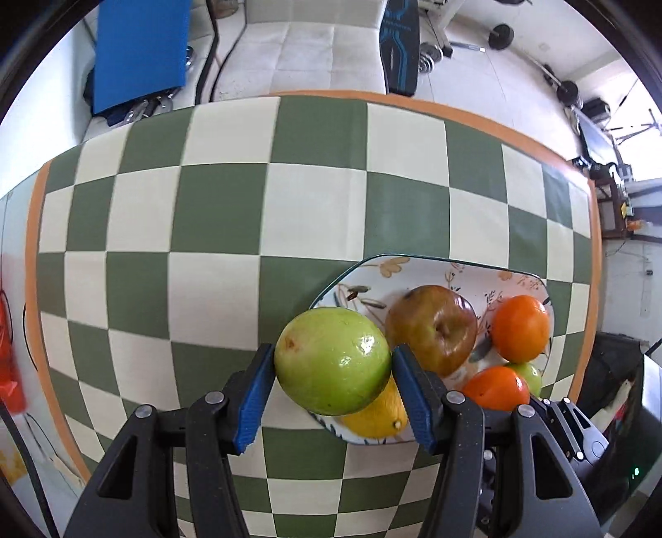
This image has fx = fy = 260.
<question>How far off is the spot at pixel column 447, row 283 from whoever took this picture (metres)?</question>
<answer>0.192 m</answer>
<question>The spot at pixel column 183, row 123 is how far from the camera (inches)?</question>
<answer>6.7 in</answer>
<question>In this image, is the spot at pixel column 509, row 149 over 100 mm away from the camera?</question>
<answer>yes</answer>
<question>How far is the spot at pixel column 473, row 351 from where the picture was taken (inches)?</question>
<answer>8.2 in</answer>
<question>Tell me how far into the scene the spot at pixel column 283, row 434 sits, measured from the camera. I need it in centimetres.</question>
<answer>19.8 cm</answer>
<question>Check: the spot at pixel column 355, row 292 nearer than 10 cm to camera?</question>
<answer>no</answer>
